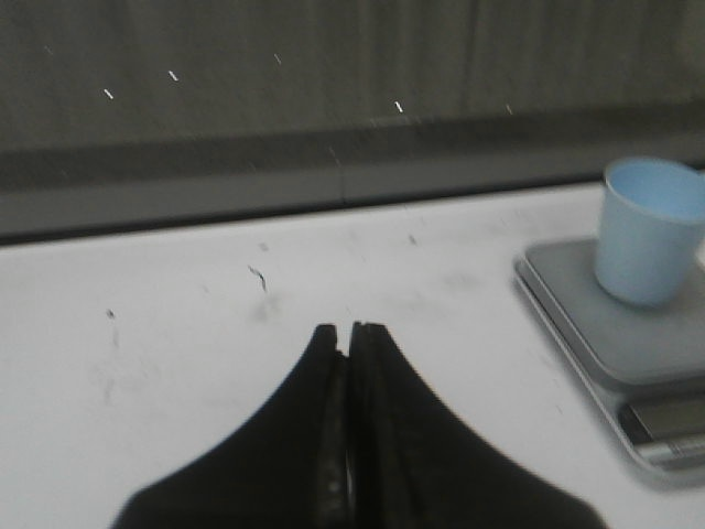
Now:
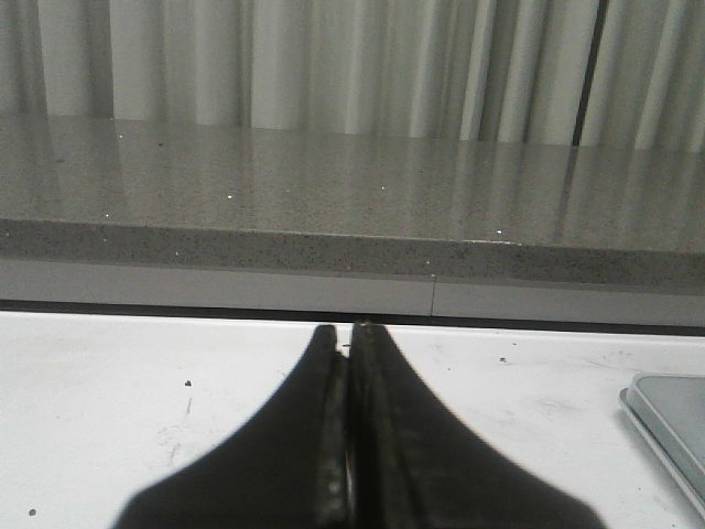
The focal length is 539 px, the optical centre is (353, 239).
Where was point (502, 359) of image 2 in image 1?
[412, 240]
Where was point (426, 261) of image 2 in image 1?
[331, 150]
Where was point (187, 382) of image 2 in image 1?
[108, 311]
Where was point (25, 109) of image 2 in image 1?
out of view
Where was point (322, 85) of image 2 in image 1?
out of view
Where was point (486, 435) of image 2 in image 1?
[398, 321]
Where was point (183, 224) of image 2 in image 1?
[61, 144]
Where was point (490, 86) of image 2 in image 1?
out of view
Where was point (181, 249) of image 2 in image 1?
[66, 171]
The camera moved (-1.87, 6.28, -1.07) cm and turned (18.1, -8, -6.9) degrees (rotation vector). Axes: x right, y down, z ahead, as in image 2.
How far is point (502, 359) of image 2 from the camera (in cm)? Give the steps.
Same point in image 1: (412, 240)
Lens distortion: small
Without the rotation = (412, 240) rotated by (-18.1, 8, 6.9) degrees = (484, 431)
Shift in y = 431 - 359 = 72 px
Pixels from centre = 431 - 239 = 192 px
Depth = (focal length * move down - pixels from centre * move ahead) / shift = (539 * 6.28 - 192 * (-1.07)) / 72 = (3384.92 - (-205.44)) / 72 = 3590.36 / 72 = 49.9 cm
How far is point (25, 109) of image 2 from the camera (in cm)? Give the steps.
Same point in image 1: out of view, so can't triangulate
Estimated depth: about 107.9 cm
